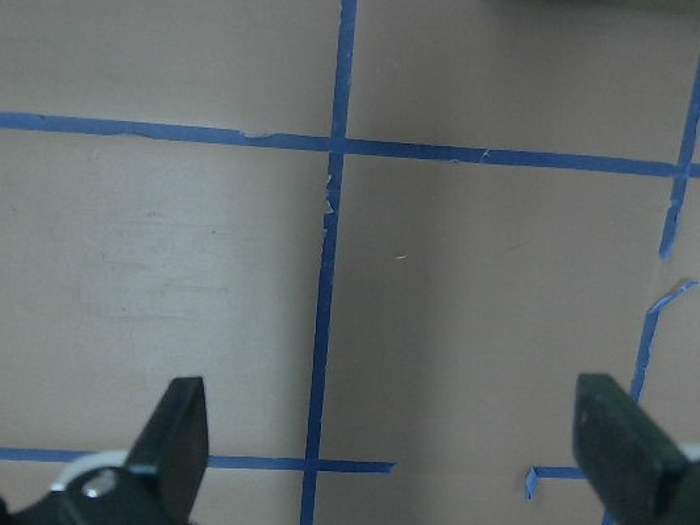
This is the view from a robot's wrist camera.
In camera coordinates, the spot at pixel <263, 437> has a depth of 0.456 m.
The spot at pixel <130, 383> and the spot at pixel <279, 173> sit about 0.184 m from each other.
The z-distance from the camera to the spot at pixel <130, 383> is 0.437 m.
In this image, the depth of the spot at pixel <574, 44> is roughly 0.397 m.
